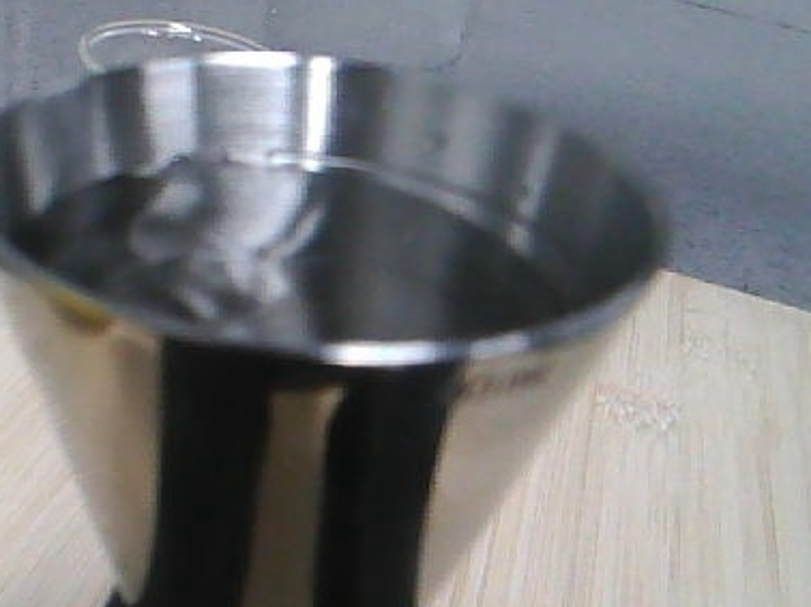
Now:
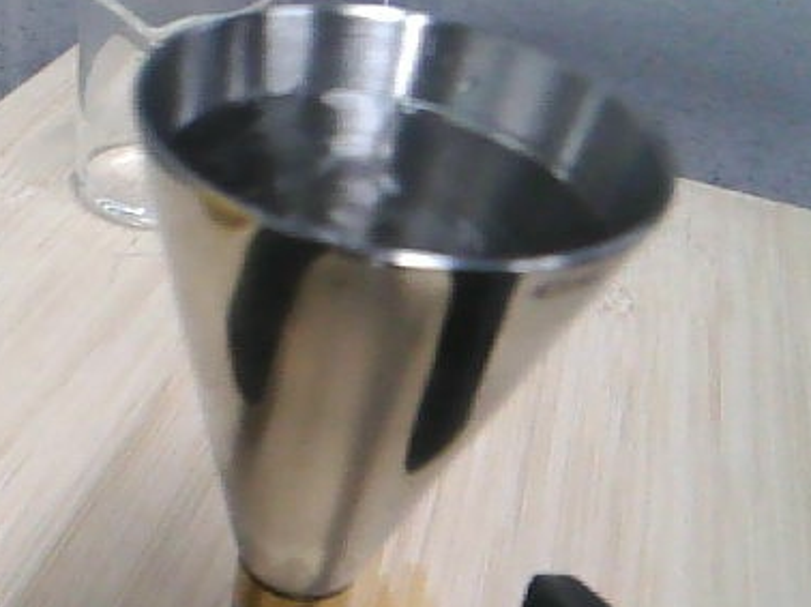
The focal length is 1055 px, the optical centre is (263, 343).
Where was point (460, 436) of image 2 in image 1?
moved
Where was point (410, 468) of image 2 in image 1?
moved
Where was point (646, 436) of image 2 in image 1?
[699, 574]
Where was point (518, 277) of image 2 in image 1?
moved
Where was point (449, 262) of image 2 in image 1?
moved
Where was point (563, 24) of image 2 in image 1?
[580, 122]
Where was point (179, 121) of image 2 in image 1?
moved
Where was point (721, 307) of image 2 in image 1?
[769, 428]
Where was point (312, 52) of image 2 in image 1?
moved
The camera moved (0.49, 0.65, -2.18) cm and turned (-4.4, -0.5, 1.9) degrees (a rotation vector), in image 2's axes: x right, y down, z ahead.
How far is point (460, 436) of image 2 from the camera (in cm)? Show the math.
In image 1: it moved, so can't triangulate
Depth by eye ~ 9.9 cm
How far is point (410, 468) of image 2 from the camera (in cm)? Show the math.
In image 1: it moved, so can't triangulate
Depth by eye ~ 10.1 cm
